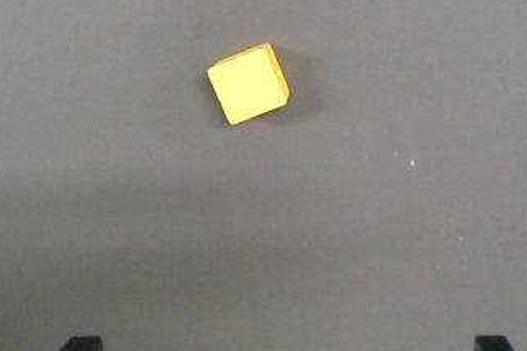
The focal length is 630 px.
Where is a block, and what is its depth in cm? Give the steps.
Position in the image: (251, 85)
Edges: (218, 97), (280, 71)
Size in pixels = sqrt((280 - 218)**2 + (97 - 71)**2) = 67 px
Physical size ~ 5.4 cm
Depth = focal length * physical size / size in pixels = 630 * 5.4 / 67 = 50.8 cm
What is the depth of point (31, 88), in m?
0.560
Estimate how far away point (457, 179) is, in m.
0.574
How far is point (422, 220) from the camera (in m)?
0.582
